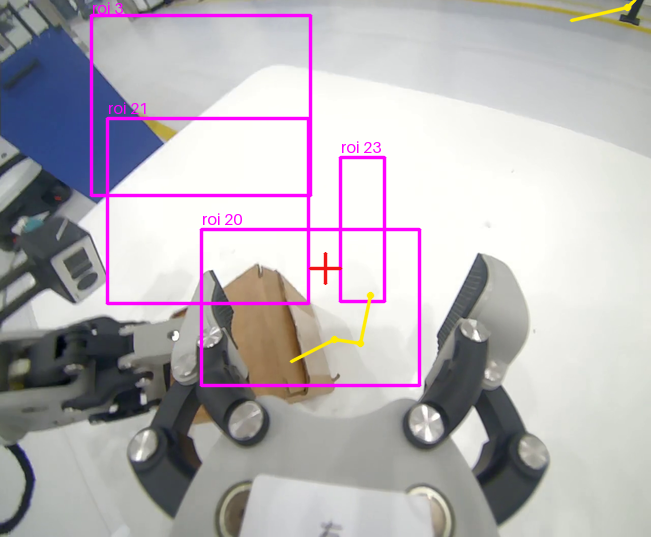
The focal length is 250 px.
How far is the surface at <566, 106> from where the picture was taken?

Roughly 1.20 m.

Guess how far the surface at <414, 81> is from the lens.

Roughly 1.54 m.

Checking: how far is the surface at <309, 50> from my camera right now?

Roughly 2.03 m.

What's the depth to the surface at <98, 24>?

Roughly 3.86 m.

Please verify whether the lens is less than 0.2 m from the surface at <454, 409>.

Yes.

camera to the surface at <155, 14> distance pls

Roughly 3.90 m.

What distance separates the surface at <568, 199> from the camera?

Roughly 0.24 m.

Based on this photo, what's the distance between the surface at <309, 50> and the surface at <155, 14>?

Roughly 4.37 m.

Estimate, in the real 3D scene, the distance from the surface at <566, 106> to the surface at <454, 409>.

Roughly 1.83 m.

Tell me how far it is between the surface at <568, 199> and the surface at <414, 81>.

Roughly 1.69 m.

